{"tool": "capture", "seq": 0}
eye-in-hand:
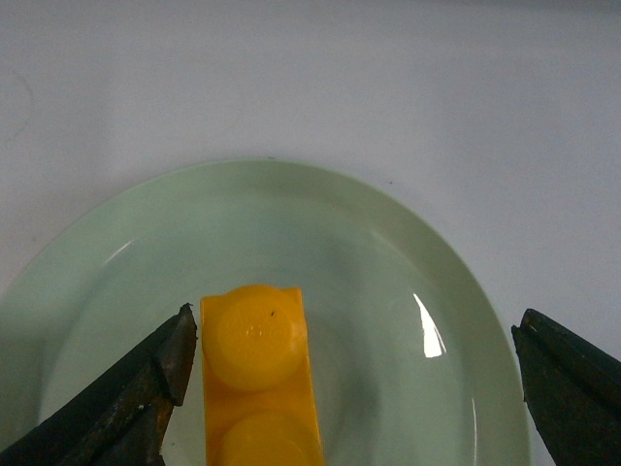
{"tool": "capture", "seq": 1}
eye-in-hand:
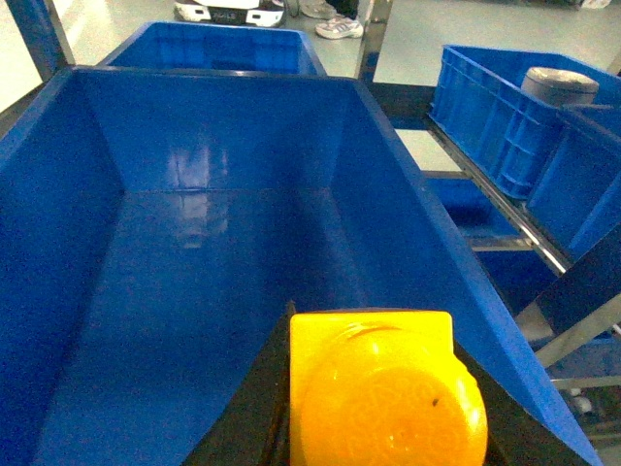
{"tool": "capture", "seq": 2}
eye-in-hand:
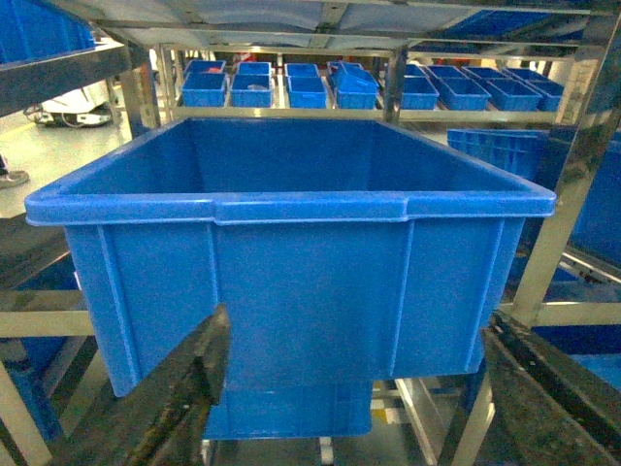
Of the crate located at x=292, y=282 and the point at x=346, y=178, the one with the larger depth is the point at x=346, y=178.
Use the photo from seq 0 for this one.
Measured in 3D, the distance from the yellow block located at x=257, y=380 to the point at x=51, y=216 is 128 mm.
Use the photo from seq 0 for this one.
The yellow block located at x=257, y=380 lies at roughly 92 mm from the camera.
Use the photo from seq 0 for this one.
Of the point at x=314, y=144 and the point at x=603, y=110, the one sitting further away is the point at x=603, y=110.
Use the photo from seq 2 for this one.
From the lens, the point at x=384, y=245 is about 270 mm away.
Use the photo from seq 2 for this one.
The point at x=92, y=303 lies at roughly 269 mm from the camera.
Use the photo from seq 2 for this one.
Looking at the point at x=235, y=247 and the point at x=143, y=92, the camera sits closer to the point at x=235, y=247.
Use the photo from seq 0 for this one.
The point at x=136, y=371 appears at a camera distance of 77 mm.
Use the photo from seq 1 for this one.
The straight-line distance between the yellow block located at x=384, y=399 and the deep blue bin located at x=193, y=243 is 476 mm.
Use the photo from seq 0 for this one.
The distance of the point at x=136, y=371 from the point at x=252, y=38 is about 202 mm.
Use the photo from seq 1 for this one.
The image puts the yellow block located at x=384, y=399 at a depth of 61 mm.
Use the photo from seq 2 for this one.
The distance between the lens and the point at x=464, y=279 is 294 mm.
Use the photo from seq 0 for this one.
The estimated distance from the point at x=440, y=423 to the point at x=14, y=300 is 154 mm.
